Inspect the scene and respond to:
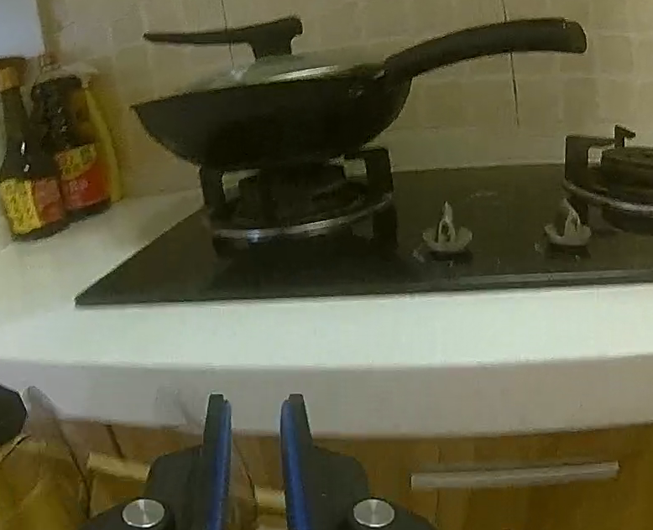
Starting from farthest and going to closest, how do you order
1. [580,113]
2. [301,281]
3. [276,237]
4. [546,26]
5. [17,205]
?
[580,113]
[17,205]
[276,237]
[301,281]
[546,26]

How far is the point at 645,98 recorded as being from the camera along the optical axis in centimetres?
72.7

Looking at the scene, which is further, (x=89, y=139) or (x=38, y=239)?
(x=89, y=139)

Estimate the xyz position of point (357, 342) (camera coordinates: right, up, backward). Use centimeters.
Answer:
(1.9, -4.7, -31.1)

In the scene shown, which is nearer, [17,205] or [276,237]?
[276,237]

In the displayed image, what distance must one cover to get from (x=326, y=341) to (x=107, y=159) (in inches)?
27.56

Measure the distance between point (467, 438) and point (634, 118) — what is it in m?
0.718

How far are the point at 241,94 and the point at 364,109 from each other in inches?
4.63

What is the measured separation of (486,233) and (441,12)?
479mm

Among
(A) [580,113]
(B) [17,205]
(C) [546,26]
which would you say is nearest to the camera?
(C) [546,26]

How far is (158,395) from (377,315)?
0.504ft

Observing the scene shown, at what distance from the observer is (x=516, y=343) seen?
283mm

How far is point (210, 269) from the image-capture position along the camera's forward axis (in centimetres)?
45.0

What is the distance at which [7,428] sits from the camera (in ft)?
0.438

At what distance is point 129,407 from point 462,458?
227 millimetres

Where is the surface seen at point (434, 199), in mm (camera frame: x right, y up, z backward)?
(125, 76, -584)

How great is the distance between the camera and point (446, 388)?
11.05 inches

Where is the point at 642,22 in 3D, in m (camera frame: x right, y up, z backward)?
(0.545, 0.408, -0.680)

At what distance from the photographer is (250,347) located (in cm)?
31.9

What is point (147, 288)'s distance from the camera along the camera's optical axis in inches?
16.79

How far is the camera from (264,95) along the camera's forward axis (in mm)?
428

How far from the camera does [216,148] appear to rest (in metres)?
0.500
